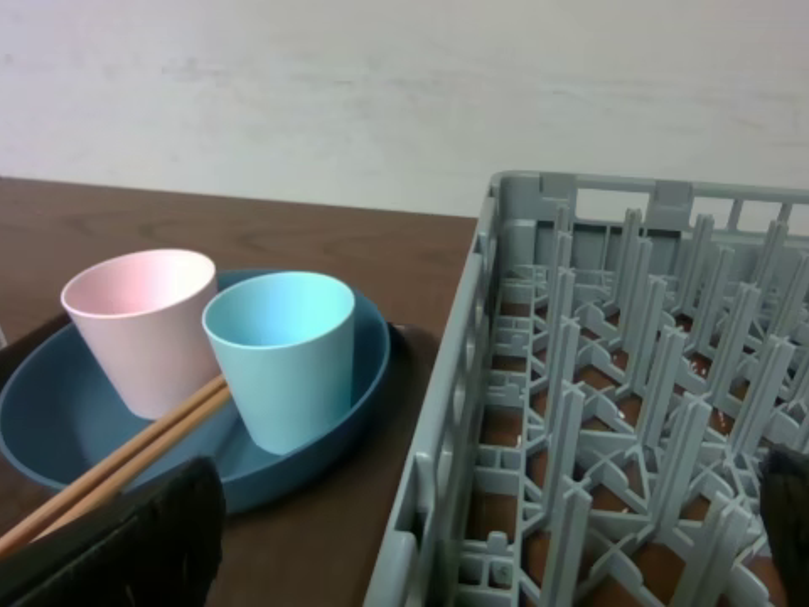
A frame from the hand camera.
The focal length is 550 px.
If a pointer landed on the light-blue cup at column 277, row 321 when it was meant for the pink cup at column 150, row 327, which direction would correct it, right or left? Left.
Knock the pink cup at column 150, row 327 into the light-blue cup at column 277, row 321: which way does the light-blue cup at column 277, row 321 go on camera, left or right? Right.
